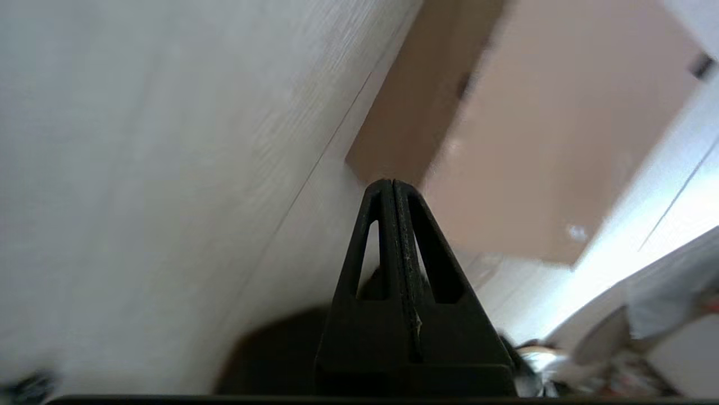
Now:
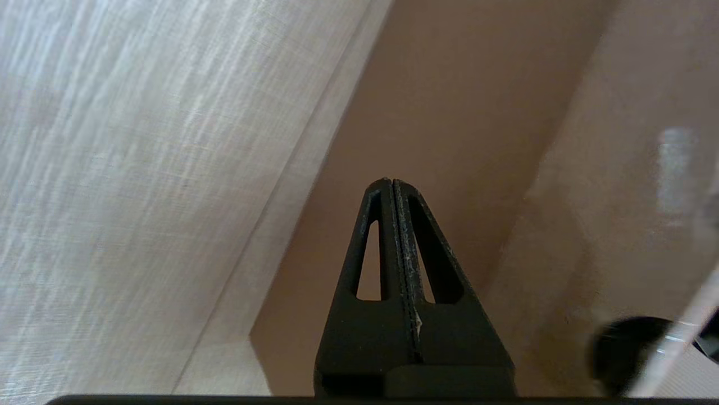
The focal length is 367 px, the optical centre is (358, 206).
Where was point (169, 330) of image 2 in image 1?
[346, 141]
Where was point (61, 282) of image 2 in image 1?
[326, 102]
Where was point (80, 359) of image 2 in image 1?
[318, 138]
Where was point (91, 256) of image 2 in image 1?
[337, 95]
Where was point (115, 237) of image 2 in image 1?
[345, 90]
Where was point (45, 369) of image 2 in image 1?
[309, 137]
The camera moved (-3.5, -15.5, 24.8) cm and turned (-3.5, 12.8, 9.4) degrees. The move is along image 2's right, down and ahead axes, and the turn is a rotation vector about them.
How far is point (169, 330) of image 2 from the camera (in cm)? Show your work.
In image 1: (346, 141)
Lens distortion: small
Without the rotation = (346, 141) rotated by (3.5, -12.8, -9.4) degrees = (248, 125)
Disparity in y = 125 - 330 = -205 px
Pixels from centre = 125 - 206 = -81 px
Depth = (focal length * move down - pixels from centre * move ahead) / disparity = (367 * (-15.5) - (-81) * 24.8) / (-205) = (-5688.5 - (-2008.8)) / (-205) = -3679.7 / (-205) = 17.9 cm
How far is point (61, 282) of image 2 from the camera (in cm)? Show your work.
In image 1: (326, 102)
Lens distortion: small
Without the rotation = (326, 102) rotated by (3.5, -12.8, -9.4) degrees = (219, 85)
Disparity in y = 85 - 282 = -197 px
Pixels from centre = 85 - 206 = -121 px
Depth = (focal length * move down - pixels from centre * move ahead) / disparity = (367 * (-15.5) - (-121) * 24.8) / (-197) = (-5688.5 - (-3000.8)) / (-197) = -2687.7 / (-197) = 13.6 cm
